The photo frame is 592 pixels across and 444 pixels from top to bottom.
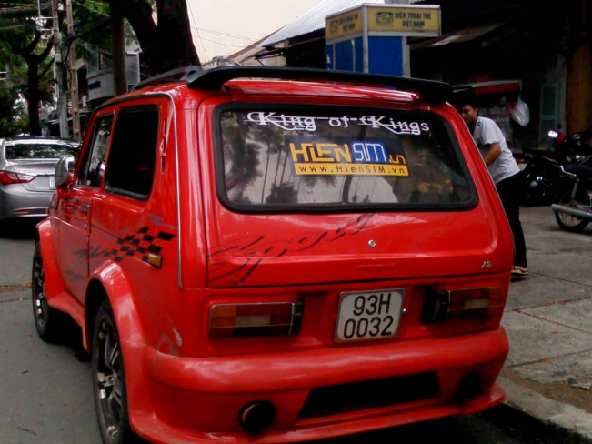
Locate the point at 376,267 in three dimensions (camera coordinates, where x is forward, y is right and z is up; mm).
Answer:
(2942, 335, -190)

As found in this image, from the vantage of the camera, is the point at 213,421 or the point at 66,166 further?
the point at 66,166

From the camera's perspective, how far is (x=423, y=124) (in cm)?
343

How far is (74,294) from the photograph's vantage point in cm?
452

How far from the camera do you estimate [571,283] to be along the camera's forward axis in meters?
6.63

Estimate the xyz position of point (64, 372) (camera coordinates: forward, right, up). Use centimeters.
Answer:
(466, -153, -99)

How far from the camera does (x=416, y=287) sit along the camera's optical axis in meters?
3.07

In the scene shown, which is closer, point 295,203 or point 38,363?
point 295,203

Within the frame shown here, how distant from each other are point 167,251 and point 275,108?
2.64ft

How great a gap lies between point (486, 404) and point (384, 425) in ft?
1.96

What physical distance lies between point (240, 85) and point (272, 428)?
4.82ft

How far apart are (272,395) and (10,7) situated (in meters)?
26.2

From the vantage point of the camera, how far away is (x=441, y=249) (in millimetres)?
3115

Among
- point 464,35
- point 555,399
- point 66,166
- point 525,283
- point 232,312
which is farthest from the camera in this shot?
point 464,35

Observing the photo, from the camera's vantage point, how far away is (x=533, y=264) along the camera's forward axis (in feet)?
24.6

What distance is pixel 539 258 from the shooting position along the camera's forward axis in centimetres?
776

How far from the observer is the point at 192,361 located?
8.95 feet

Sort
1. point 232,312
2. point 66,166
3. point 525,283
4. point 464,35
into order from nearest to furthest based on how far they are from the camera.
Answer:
point 232,312 → point 66,166 → point 525,283 → point 464,35

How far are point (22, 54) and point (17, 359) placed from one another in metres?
28.1

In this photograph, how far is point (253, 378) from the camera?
8.94 ft

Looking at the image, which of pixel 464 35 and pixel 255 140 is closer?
pixel 255 140

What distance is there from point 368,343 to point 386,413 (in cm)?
33

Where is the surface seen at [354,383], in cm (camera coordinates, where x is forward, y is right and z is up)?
(291, 24, -66)
